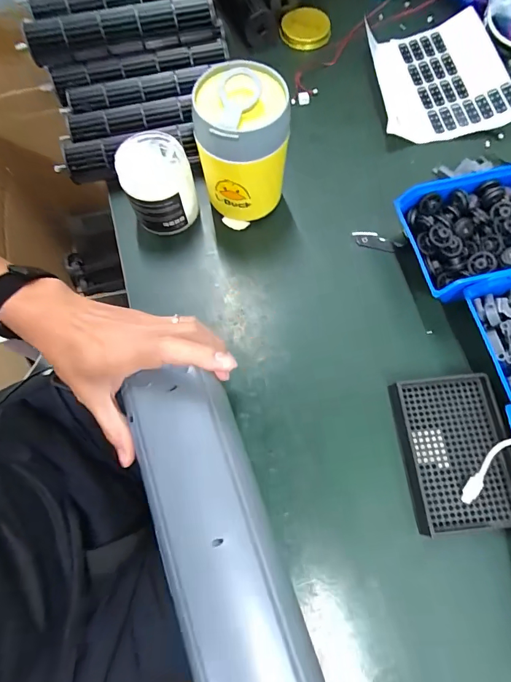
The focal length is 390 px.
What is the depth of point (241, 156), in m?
0.36
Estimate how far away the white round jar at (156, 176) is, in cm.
42.8
